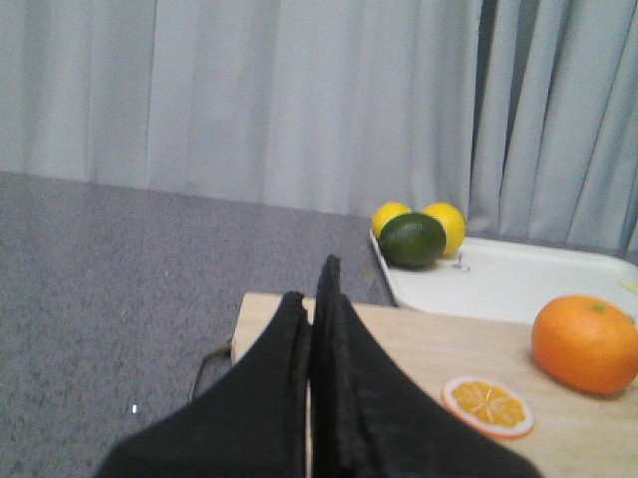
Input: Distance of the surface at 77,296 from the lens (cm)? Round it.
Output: Close to 42 centimetres.
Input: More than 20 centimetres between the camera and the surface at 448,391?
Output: Yes
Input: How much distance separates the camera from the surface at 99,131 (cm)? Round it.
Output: Estimated at 74 centimetres.
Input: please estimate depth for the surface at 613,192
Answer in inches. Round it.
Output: 33 inches or so.
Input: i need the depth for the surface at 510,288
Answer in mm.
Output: Approximately 574 millimetres.
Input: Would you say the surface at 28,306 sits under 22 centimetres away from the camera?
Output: No
